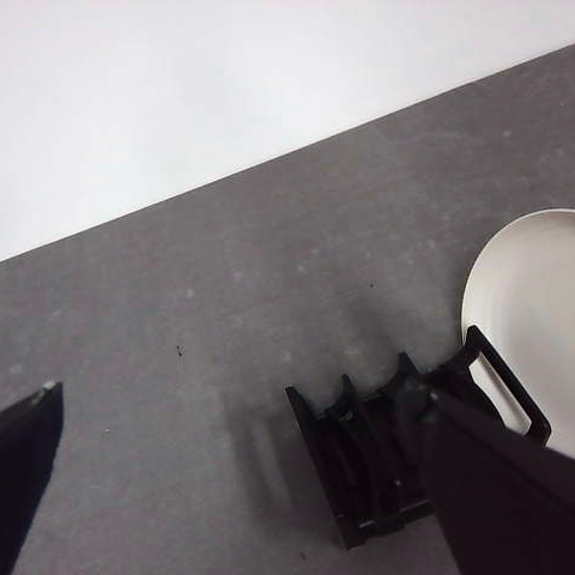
What's the planar correction from the current tool axis to the plate rack located at (368, 467)?
right: 11.7 cm and down: 24.0 cm
By how much, and which way, is the cream-white plate located at (543, 313) off to the side of the gripper?
right: 26.1 cm
Looking down the gripper's axis, how far ahead of the tips is the plate rack located at (368, 467)?
27.3 cm
